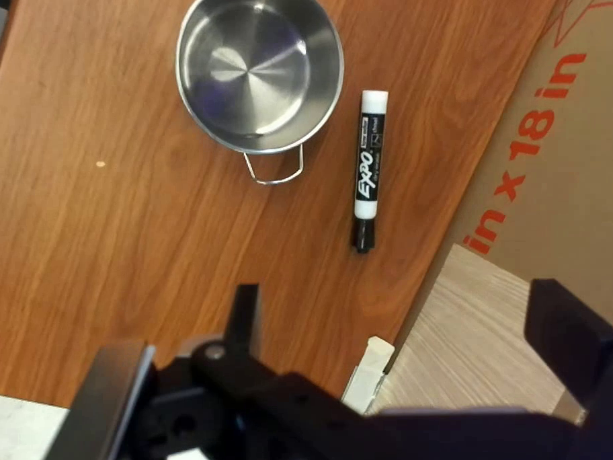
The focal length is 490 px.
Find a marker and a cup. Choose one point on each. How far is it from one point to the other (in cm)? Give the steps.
Marker: at (368, 168), depth ≈ 35.3 cm
Cup: at (320, 81), depth ≈ 32.2 cm
Offset across the image ≈ 6.3 cm
Depth offset = 35.3 - 32.2 = 3.1 cm
Straight-line distance = √(offset across the image² + depth offset²) = √(6.3² + 3.1²) = 7.0 cm
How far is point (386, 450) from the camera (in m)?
0.076
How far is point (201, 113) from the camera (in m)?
0.318
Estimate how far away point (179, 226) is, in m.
0.351
